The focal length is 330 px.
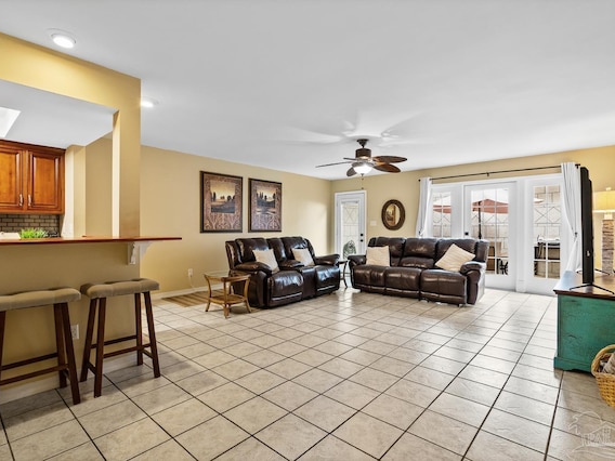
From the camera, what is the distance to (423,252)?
6.02 metres

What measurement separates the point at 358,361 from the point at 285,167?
493 cm

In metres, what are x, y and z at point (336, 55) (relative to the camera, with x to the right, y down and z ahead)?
(0.22, -1.35, 2.57)

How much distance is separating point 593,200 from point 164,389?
17.0ft

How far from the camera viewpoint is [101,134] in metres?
3.53

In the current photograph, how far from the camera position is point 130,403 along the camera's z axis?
88.2 inches

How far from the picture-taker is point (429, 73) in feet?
9.27

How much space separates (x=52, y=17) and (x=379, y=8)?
6.64 ft

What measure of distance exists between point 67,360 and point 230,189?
455 centimetres

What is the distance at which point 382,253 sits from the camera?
615 centimetres

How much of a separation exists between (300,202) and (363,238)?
1.78 meters

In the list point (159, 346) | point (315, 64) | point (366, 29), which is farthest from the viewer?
point (159, 346)

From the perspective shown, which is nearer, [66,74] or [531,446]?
[531,446]

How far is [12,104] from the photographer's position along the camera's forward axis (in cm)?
268

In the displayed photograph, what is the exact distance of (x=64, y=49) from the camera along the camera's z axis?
7.91 ft

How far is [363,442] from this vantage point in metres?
1.83

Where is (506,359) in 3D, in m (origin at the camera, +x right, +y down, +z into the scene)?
(1.77, 1.15, 2.99)

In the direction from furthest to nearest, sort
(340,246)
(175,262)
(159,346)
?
(340,246) > (175,262) > (159,346)

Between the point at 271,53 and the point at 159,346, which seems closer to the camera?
the point at 271,53

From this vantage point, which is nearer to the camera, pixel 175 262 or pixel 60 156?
pixel 60 156

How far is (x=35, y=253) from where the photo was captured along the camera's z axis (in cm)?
238

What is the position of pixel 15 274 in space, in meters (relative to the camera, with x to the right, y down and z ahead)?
(-2.04, 0.31, 2.30)

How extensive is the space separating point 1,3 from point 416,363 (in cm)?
381
